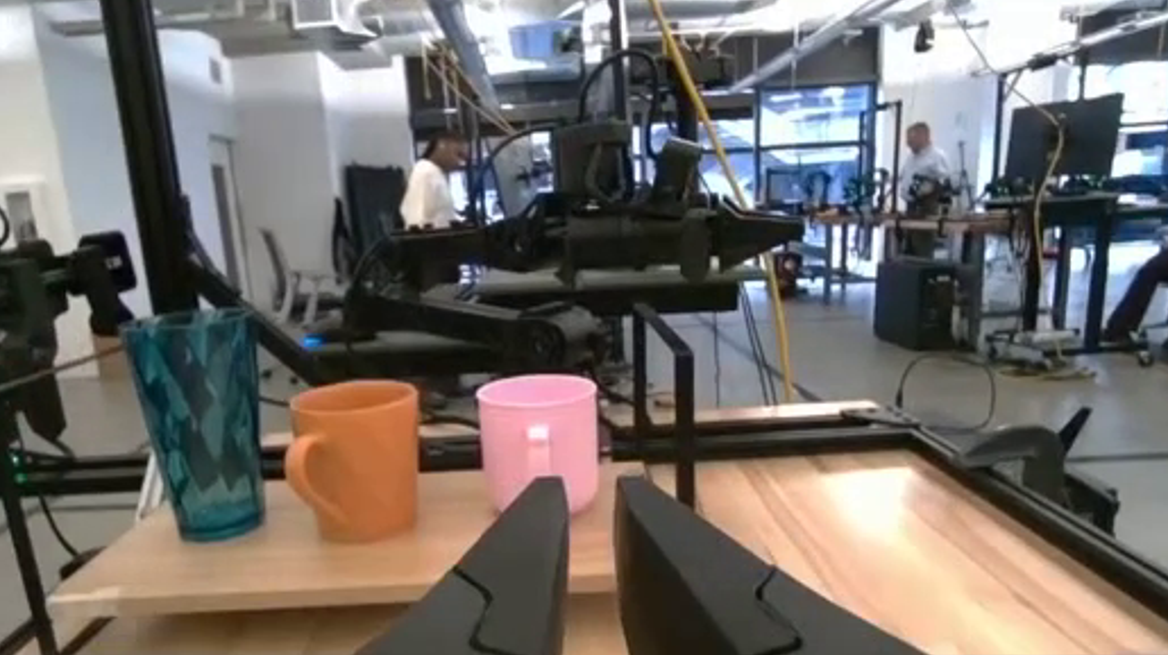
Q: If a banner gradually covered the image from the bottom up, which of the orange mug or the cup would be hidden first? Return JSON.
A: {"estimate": "the orange mug"}
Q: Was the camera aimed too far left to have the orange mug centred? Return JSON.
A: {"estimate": "no"}
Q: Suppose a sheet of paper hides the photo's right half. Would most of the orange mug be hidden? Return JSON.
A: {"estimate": "no"}
